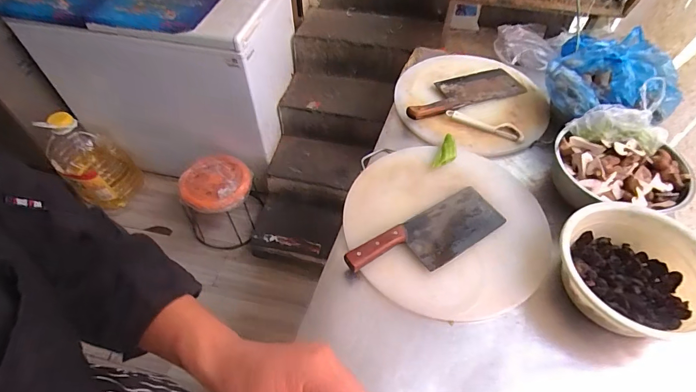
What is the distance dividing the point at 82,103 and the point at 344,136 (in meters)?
1.10

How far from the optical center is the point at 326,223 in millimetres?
1627

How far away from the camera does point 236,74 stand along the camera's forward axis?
1.29 metres

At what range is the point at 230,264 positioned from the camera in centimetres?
168.1

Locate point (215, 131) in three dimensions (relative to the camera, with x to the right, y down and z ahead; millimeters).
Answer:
(-548, -268, 1553)

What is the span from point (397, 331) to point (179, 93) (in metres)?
1.27

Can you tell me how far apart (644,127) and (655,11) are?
0.85m

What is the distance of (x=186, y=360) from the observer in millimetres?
312

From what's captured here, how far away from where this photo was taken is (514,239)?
67.7 cm

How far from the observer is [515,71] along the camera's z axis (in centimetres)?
96.6

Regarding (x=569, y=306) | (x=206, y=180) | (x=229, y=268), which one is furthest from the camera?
(x=229, y=268)

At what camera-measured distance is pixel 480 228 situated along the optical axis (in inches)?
27.09

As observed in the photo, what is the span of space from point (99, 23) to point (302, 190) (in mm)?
921

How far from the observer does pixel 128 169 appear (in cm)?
185.9

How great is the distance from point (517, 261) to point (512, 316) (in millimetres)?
102

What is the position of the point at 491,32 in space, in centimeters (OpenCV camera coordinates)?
(65.5, -74.6, 170.7)

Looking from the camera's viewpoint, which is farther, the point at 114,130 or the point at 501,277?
the point at 114,130

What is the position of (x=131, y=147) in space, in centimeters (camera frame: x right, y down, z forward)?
(-98.5, -22.3, 170.5)

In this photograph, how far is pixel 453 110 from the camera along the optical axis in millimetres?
860

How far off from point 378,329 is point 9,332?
456mm

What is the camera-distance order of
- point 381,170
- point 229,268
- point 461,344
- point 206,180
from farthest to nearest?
point 229,268 > point 206,180 > point 381,170 > point 461,344

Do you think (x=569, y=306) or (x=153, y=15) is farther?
(x=153, y=15)

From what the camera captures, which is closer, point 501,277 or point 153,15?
point 501,277
